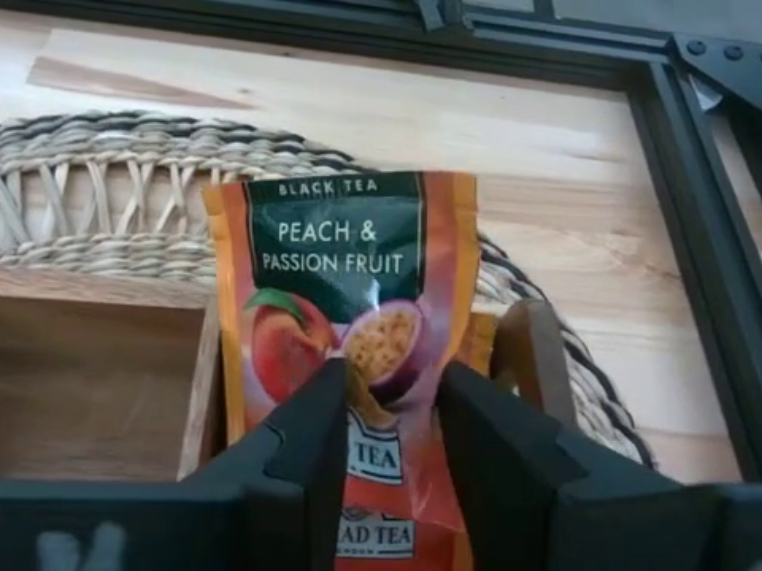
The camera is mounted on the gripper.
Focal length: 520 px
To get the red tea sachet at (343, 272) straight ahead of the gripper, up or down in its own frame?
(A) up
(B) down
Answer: (A)
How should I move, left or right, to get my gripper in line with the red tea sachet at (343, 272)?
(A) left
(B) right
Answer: (A)
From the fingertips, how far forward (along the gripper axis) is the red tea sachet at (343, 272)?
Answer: 0.7 centimetres
